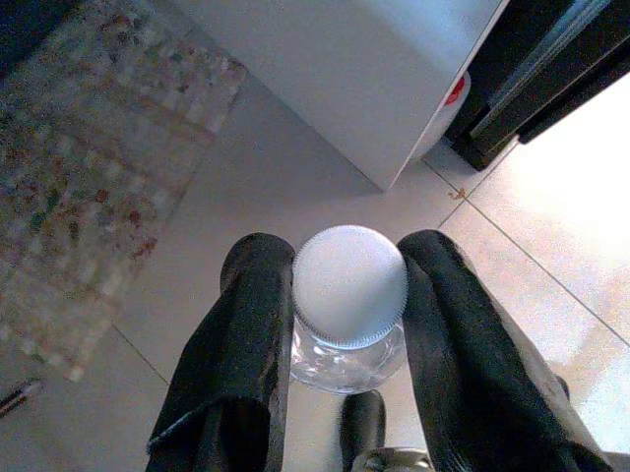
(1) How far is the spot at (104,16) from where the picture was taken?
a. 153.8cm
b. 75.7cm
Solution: b
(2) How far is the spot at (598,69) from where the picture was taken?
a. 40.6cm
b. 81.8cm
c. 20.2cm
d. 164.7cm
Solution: a
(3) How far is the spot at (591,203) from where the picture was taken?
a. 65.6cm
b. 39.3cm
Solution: a
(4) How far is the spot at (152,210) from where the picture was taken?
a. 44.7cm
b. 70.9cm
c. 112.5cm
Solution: b
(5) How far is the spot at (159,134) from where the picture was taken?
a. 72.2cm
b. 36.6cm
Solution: a
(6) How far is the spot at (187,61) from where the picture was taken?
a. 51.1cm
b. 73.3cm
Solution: b
